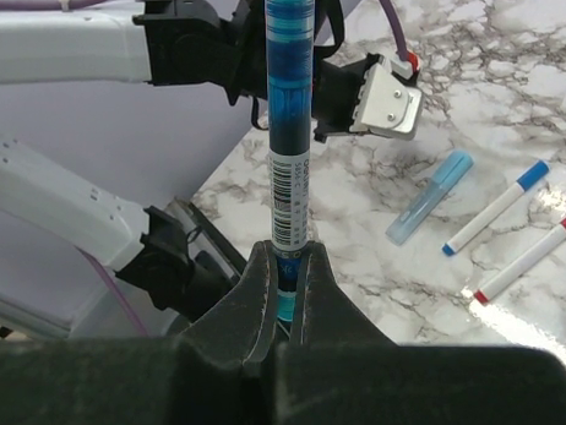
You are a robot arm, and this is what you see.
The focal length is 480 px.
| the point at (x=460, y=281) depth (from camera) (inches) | 16.7 |
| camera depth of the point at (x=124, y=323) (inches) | 29.6 |
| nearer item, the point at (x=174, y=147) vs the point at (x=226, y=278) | point at (x=226, y=278) |
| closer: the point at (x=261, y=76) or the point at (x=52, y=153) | point at (x=261, y=76) |
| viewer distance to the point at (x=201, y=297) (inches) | 23.3 |
